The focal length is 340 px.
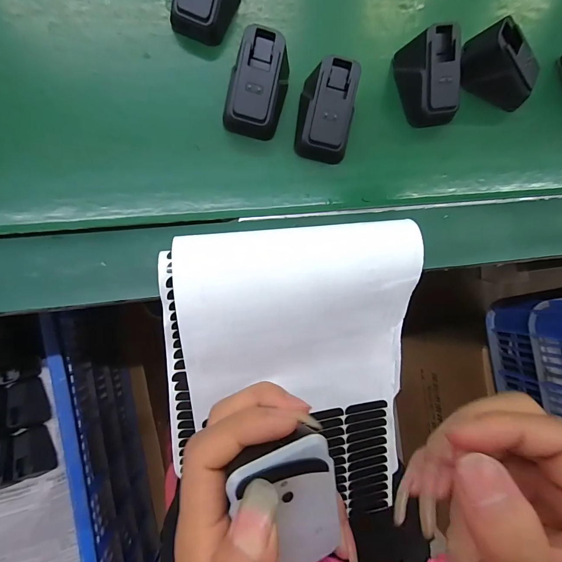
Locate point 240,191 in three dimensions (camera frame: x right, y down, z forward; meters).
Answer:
(-0.032, -0.071, 0.268)

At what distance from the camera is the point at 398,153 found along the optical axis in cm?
29.0

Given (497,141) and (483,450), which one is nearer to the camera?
(483,450)

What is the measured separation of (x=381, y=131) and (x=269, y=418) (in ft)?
0.844

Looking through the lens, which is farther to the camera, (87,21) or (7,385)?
(7,385)

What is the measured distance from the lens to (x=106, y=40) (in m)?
0.263

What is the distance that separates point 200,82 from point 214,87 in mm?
12

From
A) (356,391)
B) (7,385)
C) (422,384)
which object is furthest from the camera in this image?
(422,384)

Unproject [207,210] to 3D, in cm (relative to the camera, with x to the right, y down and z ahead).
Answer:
(-5.7, -5.5, 26.5)

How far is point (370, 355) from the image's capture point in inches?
10.60

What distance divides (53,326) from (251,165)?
0.339 meters

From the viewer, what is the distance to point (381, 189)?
0.287 metres

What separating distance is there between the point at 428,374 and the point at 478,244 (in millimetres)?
619

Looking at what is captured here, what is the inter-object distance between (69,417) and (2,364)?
0.147 metres

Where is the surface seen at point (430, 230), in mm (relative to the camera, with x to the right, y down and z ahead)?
(128, -43, 289)

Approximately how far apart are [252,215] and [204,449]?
184 mm

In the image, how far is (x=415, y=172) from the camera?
11.50 inches

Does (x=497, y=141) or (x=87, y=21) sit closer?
(x=87, y=21)

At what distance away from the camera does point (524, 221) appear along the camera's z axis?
0.302m

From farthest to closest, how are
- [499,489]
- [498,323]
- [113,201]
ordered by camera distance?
[498,323], [113,201], [499,489]

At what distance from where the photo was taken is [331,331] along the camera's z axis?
0.247 m

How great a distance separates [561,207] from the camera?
305 mm

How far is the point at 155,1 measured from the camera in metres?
0.276
